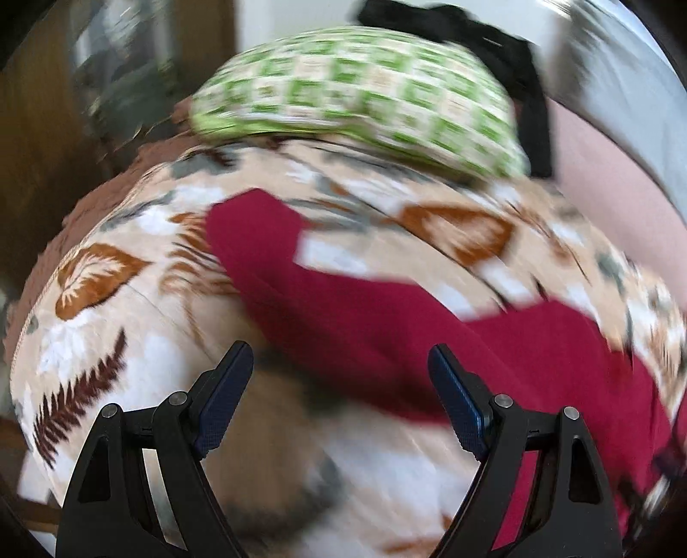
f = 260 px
Q1. Find the distance between pixel (314, 433) and the camera. Give it in centimetres. Round it. Don't use digits.
A1. sixteen centimetres

Q2. Of the two, pixel (463, 79) and pixel (304, 452), which is closest to the camera?
A2. pixel (304, 452)

Q3. is pixel (549, 407) behind pixel (548, 291) depth-wise
(Y/N)
A3. N

Q4. Could you estimate how far pixel (192, 256) is from the camera, in centimetres? Round it. Don't use digits.
A4. twenty-one centimetres

Q5. Tell me the distance from the viewpoint to pixel (464, 312). Give it in centimetres. Round it. Don't use digits.
A5. twenty-three centimetres

